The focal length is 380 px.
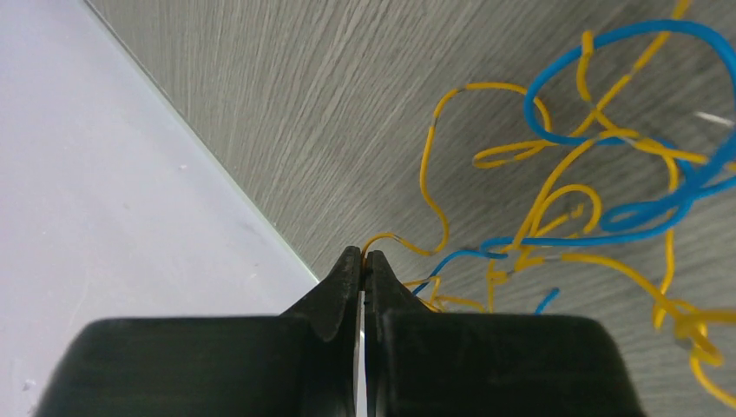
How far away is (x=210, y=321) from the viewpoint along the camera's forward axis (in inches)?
1.36

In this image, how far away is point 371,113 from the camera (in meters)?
0.15

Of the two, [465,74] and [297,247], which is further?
[297,247]

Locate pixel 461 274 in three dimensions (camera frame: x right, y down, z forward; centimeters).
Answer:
(4.1, 2.8, 16.5)

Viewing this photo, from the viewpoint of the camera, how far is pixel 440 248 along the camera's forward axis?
0.540 feet

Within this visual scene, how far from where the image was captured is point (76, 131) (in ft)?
1.11

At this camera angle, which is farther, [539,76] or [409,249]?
[409,249]

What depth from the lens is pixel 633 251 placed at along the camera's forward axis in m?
0.11

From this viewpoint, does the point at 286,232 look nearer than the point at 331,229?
No

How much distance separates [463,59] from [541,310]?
0.10 metres

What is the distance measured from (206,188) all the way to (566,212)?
33.1 cm

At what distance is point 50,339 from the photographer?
26.5 cm

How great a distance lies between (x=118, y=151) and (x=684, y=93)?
402mm

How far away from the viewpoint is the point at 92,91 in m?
0.36

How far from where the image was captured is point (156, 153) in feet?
1.18

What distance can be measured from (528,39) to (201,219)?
32.1 cm

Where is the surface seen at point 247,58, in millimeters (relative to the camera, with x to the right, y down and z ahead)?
(-61, -78, 191)
